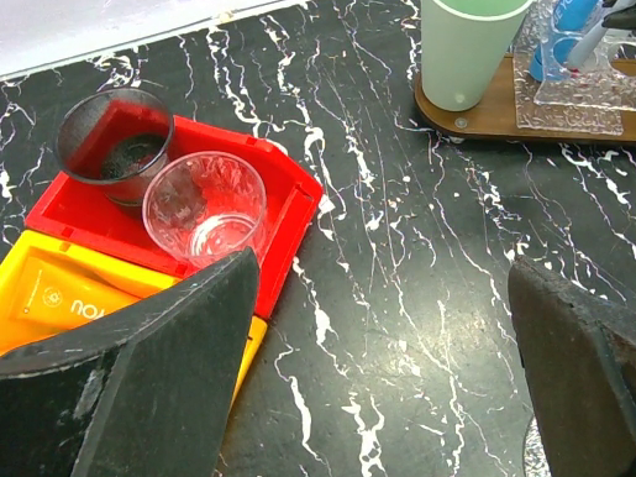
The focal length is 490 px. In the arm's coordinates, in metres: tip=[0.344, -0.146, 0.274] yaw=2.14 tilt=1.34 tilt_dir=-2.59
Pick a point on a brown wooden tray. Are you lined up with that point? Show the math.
Brown wooden tray: at (476, 116)
Where the gripper would land, going straight down: (367, 378)
Error right in the image: about 0.097 m
Error up in the image: about 0.231 m
Image right, in the arm's axes = (cos(yaw), sin(yaw)) = (cos(2.14), sin(2.14)) = (-0.539, 0.842)
Image up, in the arm's axes = (-sin(yaw), cos(yaw)) = (-0.842, -0.539)
Move = error right * image right + error up * image up = 0.097 * (-0.539, 0.842) + 0.231 * (-0.842, -0.539) = (-0.247, -0.043) m
New position = tip + move = (0.344, -0.146) + (-0.247, -0.043) = (0.097, -0.189) m
Distance to move = sqrt((-0.247)^2 + (-0.043)^2) = 0.251 m
Lined up (within 0.02 m)? 0.251 >= 0.02, so no
